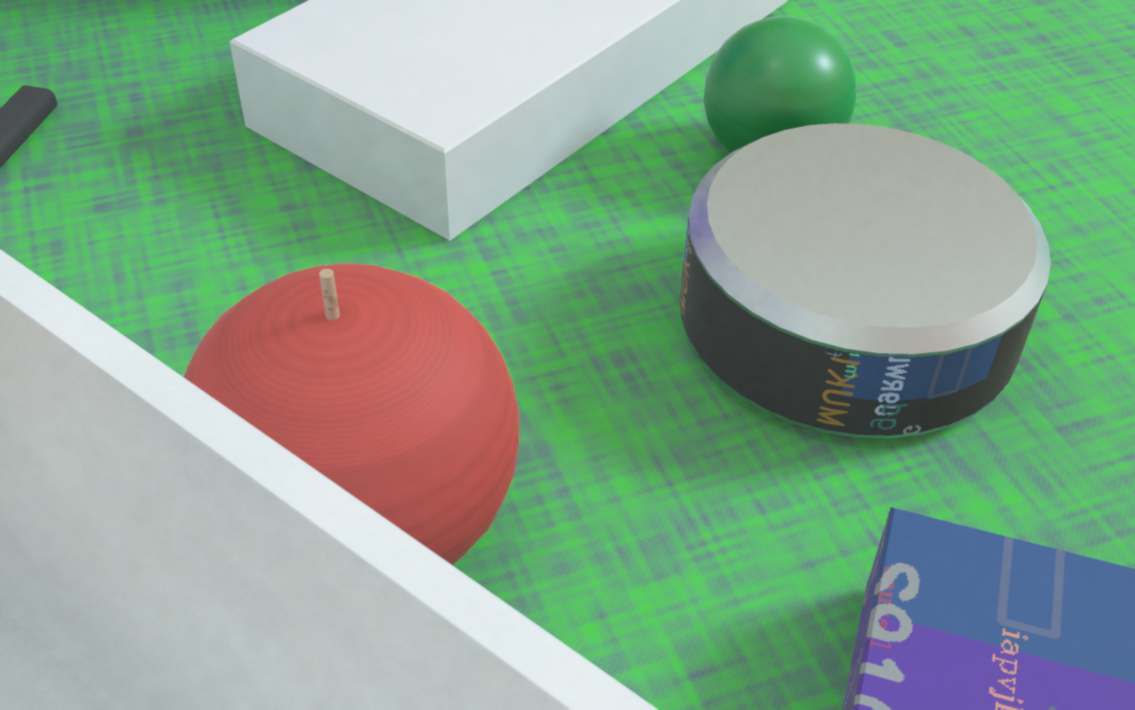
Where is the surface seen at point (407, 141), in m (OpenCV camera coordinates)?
(-0.042, -0.056, 0.335)

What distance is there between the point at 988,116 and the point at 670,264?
0.412 feet

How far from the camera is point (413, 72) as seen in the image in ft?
1.16

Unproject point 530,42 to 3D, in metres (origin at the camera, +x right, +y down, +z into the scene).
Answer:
(-0.010, -0.089, 0.365)

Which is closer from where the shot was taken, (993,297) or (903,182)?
(993,297)

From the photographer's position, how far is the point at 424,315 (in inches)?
9.43

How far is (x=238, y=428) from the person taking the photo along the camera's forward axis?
13.7 centimetres

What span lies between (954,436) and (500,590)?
11.4 centimetres

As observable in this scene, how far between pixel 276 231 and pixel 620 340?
10.2 cm

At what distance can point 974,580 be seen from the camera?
0.776 feet

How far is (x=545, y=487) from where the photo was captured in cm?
28.7

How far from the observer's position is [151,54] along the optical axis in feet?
1.35

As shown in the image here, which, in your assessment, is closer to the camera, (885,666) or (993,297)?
(885,666)

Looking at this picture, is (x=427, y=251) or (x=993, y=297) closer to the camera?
(x=993, y=297)

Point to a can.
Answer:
[860, 280]

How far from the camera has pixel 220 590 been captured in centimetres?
16.0

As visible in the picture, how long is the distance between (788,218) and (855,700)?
12.3cm

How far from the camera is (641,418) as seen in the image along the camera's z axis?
30.3 cm
